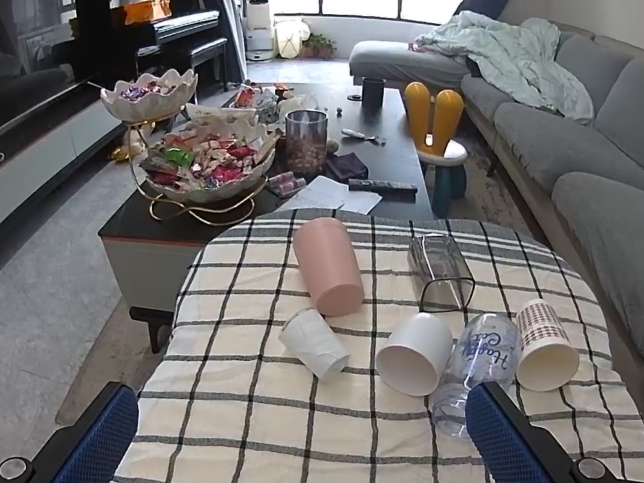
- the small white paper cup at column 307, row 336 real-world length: 7.2 cm
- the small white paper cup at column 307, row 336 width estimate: 4.3 cm
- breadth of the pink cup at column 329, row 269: 6.5 cm
